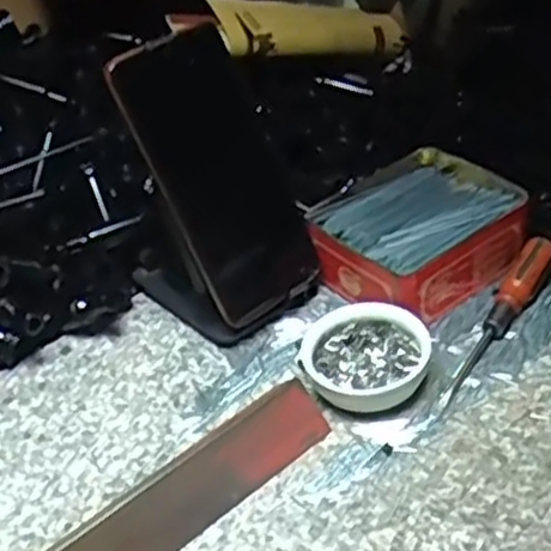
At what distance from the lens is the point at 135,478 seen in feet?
1.514

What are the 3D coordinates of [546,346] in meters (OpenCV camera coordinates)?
(0.164, 0.043, 0.498)

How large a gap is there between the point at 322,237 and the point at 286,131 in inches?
4.89

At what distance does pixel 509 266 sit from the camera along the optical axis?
55.3 centimetres

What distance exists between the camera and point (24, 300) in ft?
1.842

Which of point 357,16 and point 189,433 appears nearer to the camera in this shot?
point 189,433

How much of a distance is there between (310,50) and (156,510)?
458 millimetres

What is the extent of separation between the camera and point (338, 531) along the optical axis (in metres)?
0.413

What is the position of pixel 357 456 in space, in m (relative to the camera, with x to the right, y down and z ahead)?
(0.044, 0.098, 0.449)

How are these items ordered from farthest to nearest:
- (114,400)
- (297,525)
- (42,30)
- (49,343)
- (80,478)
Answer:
(42,30)
(49,343)
(114,400)
(80,478)
(297,525)

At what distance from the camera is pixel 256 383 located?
0.505 metres

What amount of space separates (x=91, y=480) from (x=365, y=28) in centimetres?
49.9

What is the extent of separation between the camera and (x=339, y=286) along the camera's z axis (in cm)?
55.6

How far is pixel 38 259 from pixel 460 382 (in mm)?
286

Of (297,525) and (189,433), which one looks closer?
(297,525)

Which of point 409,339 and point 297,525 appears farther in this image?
point 409,339

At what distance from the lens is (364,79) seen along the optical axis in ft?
2.557

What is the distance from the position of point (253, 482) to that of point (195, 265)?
0.138 meters

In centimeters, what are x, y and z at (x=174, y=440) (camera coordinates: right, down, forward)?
(-5.8, 9.4, 48.1)

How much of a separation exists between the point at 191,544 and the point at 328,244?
209 mm

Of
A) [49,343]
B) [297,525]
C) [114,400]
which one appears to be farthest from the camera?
[49,343]

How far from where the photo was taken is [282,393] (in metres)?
0.466

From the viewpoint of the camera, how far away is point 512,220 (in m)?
0.537
